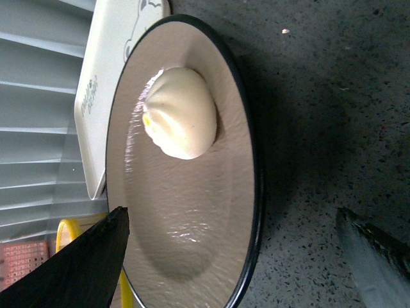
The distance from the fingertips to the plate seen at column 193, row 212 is 4 inches.
